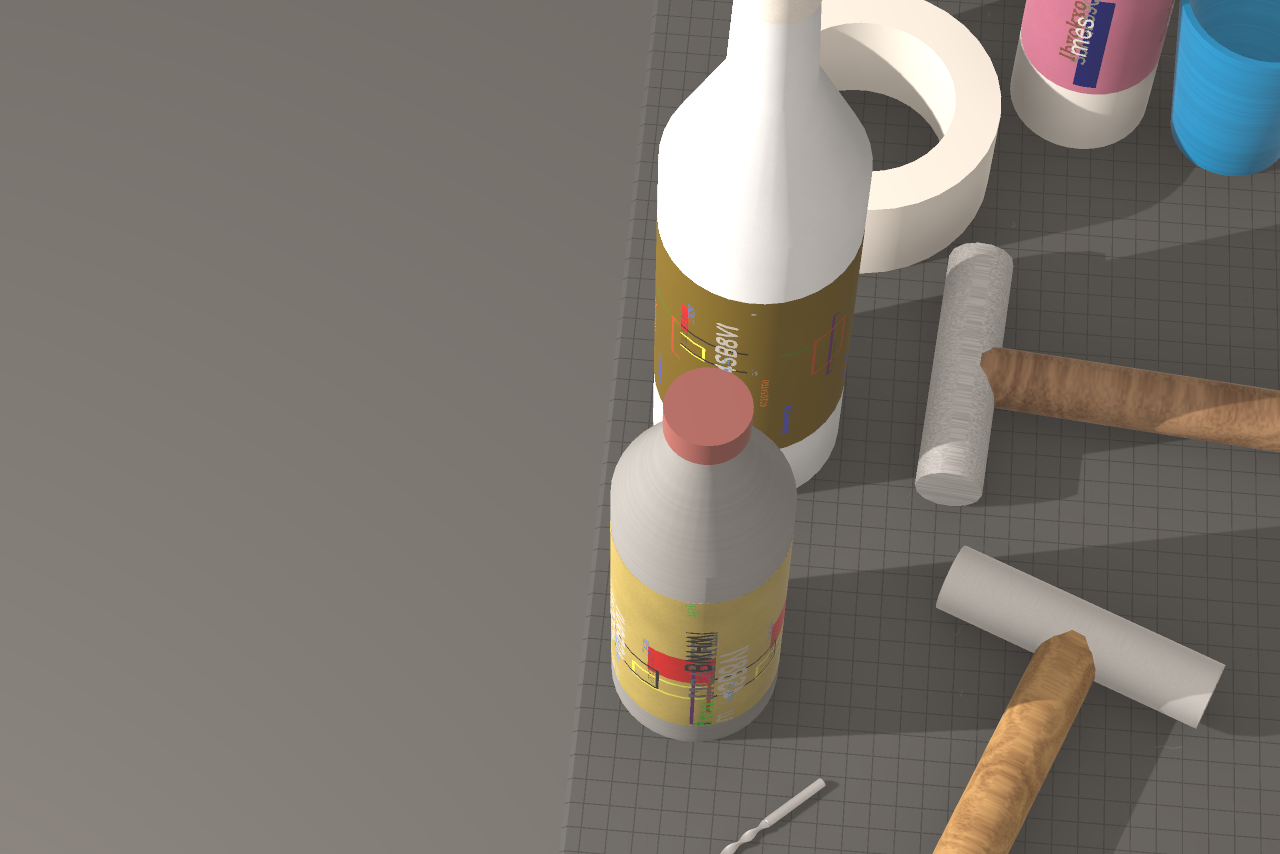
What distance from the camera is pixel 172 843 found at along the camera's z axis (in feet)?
6.344

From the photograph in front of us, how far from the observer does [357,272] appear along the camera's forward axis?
2.153 meters

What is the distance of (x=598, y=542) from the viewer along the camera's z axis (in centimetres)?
116.9

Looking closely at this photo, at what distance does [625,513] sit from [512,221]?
3.888 feet

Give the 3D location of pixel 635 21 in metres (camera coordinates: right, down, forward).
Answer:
(-0.003, -0.314, 2.268)

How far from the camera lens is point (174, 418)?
6.863ft

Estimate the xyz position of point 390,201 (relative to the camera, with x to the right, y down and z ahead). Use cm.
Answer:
(-18.6, -16.8, 218.4)

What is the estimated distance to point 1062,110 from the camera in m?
1.244

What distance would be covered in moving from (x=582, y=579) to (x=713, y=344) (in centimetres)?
96.3

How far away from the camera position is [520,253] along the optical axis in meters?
2.162

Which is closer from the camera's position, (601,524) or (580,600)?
(601,524)

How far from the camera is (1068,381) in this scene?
1.178 m

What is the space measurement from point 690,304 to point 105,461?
3.558ft

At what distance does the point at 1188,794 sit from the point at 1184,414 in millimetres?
156

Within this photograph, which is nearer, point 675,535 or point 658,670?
point 675,535

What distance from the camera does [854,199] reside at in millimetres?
1023

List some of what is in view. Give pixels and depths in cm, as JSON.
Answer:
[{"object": "bottle", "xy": [700, 562], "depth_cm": 100.0}]

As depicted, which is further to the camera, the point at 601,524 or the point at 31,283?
the point at 31,283
